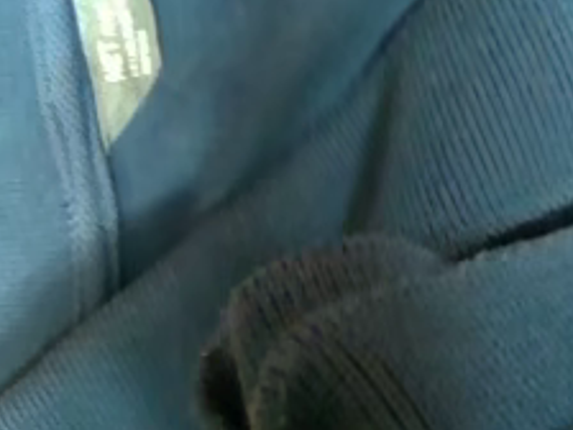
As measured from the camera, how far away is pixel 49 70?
0.535ft

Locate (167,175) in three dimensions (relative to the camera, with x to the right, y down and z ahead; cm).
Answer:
(-2.3, -0.8, 16.3)

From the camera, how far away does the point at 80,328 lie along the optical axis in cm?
15.5

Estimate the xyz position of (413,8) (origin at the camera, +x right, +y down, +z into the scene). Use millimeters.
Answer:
(23, -37, 149)

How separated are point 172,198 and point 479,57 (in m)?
0.06

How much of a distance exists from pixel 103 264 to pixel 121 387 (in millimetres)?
26

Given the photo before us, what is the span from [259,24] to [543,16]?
0.05 m

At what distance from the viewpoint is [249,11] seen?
155mm

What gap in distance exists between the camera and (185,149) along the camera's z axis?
16.2 cm

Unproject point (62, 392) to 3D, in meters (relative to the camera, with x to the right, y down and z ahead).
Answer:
(-0.040, 0.032, 0.151)

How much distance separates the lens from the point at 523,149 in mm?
134

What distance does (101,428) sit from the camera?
0.15 metres

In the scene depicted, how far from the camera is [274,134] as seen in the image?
15.6 cm

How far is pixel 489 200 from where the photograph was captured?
133 millimetres

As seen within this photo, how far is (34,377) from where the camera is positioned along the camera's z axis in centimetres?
15.3
